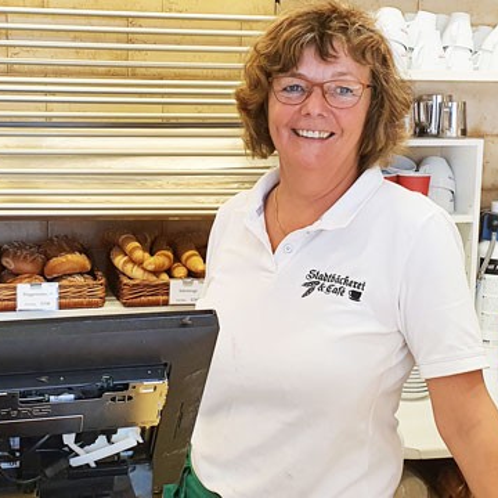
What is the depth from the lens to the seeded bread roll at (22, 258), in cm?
276.2
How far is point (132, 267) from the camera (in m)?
2.789
